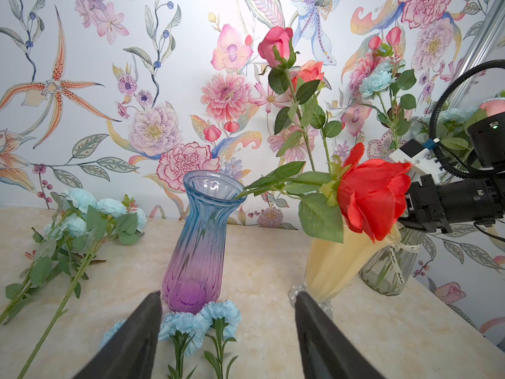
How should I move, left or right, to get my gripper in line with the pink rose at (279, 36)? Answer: right
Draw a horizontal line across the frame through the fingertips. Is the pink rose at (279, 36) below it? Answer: no
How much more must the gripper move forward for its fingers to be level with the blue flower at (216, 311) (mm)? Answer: about 147 mm
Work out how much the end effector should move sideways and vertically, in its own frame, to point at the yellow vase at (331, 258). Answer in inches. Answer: right by 6.6 in, then down by 6.7 in
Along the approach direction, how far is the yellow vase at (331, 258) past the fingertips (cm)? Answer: about 19.7 cm
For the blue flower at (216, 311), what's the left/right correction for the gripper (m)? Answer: left by 0.020 m
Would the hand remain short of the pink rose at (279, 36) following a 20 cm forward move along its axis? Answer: yes
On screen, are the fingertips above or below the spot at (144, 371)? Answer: above
